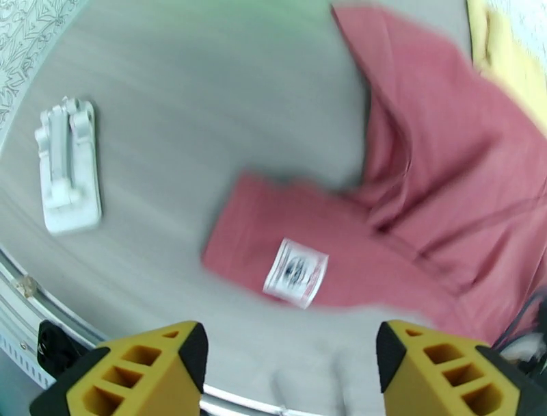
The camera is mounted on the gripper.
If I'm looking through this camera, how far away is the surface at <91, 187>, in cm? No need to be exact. Looks like 20 cm.
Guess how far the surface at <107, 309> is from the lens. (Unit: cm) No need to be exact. 20 cm or so.
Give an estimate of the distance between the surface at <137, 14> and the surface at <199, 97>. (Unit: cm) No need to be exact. roughly 14 cm
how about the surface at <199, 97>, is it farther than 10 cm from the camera yes
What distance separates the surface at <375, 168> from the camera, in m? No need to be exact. That's 0.26 m.
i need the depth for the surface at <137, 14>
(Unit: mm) About 220 mm from the camera.
